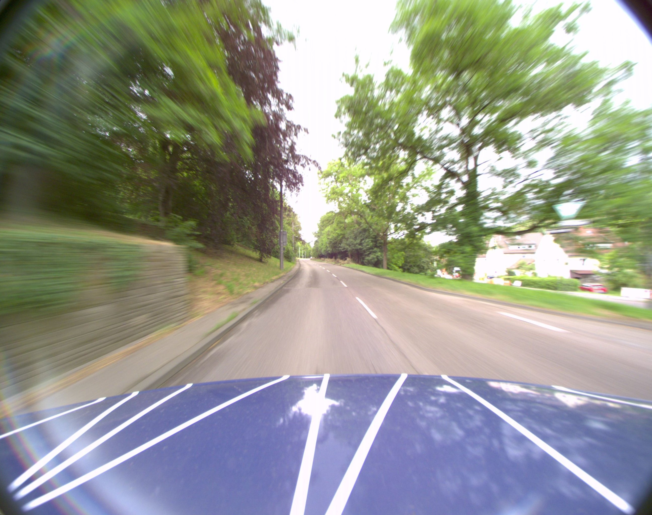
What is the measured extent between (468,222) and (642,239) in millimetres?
5628

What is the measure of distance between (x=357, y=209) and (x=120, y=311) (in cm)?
2508

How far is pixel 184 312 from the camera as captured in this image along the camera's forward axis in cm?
554

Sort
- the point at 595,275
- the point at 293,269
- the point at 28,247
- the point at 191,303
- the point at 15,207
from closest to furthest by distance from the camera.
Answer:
the point at 28,247 < the point at 15,207 < the point at 191,303 < the point at 293,269 < the point at 595,275

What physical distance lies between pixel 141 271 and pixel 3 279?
6.08ft

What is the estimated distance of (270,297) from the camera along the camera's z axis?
910 cm

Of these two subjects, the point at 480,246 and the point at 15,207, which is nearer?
the point at 15,207

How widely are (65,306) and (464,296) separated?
10094 mm

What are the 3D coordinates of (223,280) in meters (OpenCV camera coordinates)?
(-4.88, 0.95, 10.74)

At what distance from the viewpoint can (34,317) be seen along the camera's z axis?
2634 mm

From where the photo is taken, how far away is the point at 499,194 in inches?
563

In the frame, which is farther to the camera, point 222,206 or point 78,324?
point 222,206

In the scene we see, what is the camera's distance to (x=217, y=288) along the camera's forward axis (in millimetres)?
9013

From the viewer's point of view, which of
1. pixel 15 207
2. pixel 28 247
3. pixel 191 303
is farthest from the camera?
pixel 191 303

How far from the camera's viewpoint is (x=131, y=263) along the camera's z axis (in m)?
4.02

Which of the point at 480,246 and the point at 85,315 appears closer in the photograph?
the point at 85,315

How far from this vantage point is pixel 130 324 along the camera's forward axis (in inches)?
157

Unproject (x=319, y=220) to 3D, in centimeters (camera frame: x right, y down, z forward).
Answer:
(-154, -803, 4618)

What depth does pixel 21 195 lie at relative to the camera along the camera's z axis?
4.40 meters

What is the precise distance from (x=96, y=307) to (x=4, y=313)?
1046 millimetres

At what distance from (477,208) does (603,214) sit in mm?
4572

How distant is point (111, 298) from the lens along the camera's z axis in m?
3.55

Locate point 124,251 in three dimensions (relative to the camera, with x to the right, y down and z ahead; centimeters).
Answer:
(-357, -15, 402)
